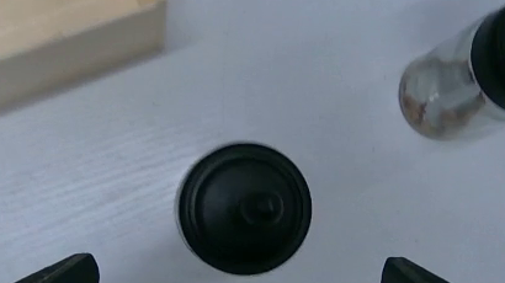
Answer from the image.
left/right distance from the fingertips to the light wooden tray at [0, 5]
Give it in centimeters. A rough figure will do. -> 16 left
After a 8.8 centimetres push forward along its pointing axis, is the end effector still shy of the light wooden tray? -> Yes
